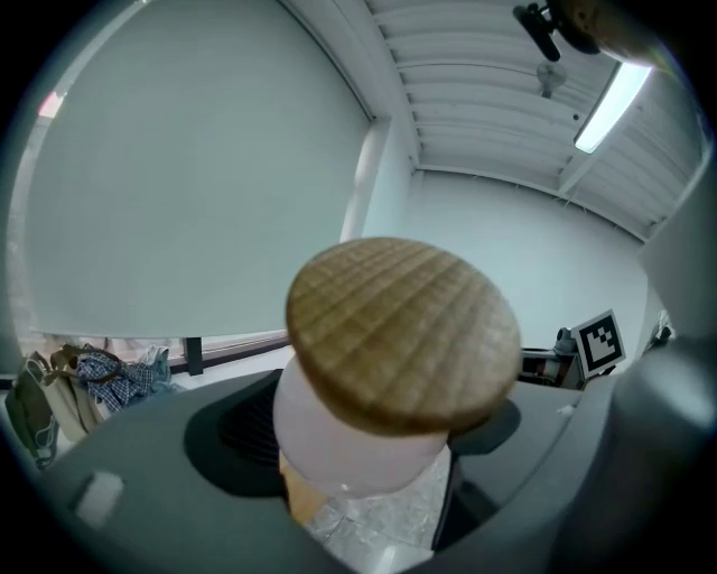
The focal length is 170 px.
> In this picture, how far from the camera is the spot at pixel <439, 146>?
The depth is 1.66 m.
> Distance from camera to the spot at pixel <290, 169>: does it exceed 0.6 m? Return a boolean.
True
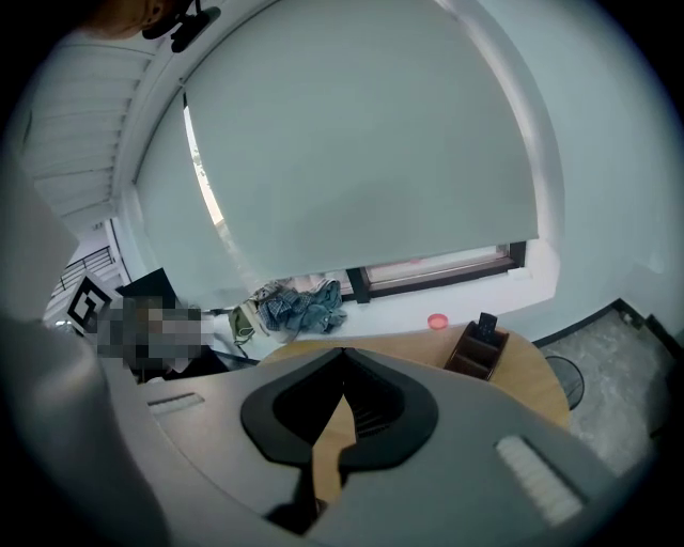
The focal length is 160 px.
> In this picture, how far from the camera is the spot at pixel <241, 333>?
The depth is 0.90 m.
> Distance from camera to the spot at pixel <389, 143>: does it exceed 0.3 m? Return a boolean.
True
